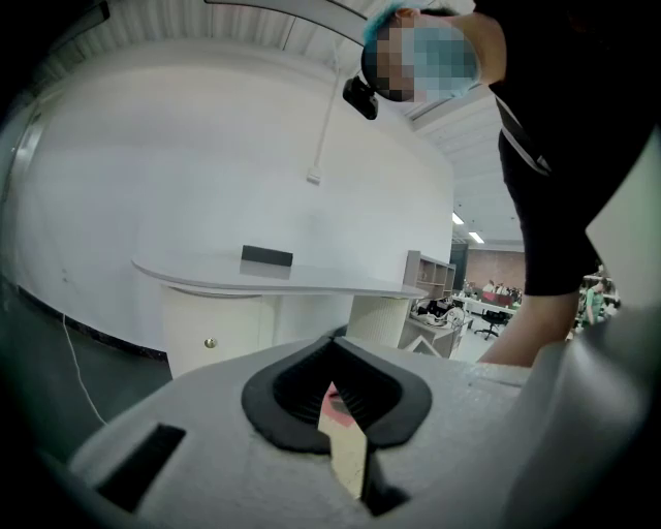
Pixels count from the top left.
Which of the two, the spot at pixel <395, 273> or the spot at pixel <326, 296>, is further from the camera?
the spot at pixel <395, 273>
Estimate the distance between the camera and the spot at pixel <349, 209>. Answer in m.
1.07 m
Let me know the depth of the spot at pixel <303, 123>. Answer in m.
0.86 m
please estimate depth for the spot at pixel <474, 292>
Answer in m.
2.89 m
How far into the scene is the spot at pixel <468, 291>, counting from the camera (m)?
2.95 m
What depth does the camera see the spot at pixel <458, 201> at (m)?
2.86 m
